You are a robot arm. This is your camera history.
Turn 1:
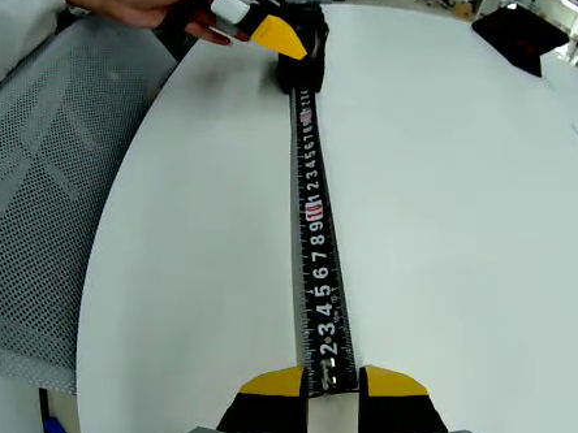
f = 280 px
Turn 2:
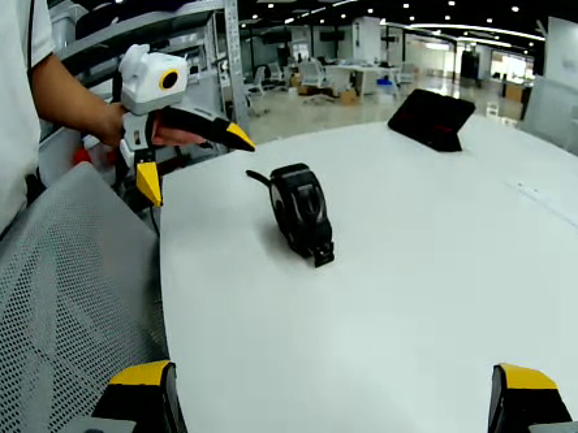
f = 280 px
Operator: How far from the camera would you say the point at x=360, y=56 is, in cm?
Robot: 481.0
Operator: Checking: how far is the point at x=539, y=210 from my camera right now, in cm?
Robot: 31.0
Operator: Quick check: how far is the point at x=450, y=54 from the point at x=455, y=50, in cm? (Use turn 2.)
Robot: 16.2
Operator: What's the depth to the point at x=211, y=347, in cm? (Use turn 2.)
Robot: 21.4
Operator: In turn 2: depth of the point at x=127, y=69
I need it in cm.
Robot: 25.3
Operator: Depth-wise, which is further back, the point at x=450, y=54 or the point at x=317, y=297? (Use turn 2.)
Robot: point at x=450, y=54
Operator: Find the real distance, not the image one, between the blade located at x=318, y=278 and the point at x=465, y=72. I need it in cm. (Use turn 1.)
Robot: 34.7
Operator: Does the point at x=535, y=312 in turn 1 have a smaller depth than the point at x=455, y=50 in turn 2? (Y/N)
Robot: Y
